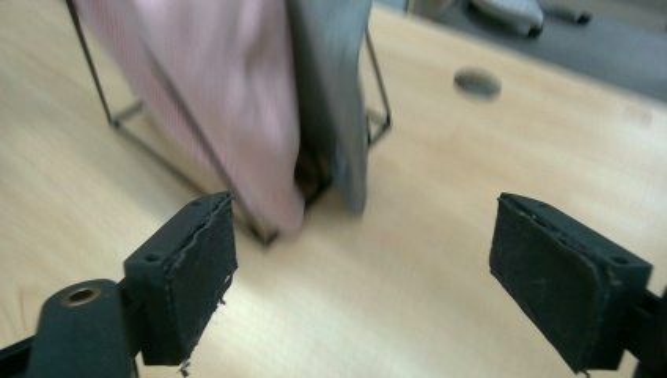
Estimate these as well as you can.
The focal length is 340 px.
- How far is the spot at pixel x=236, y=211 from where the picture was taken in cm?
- approx. 24.8 centimetres
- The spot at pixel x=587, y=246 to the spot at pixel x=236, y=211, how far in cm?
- approx. 21.8 centimetres
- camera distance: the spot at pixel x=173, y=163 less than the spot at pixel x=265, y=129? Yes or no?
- no
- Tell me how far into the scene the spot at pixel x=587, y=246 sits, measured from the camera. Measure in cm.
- approx. 6.6 centimetres
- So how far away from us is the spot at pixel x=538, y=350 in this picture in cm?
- approx. 19.7 centimetres
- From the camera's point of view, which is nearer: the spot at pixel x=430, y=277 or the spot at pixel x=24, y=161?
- the spot at pixel x=430, y=277
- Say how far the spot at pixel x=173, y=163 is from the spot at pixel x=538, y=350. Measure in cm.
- approx. 28.3 centimetres
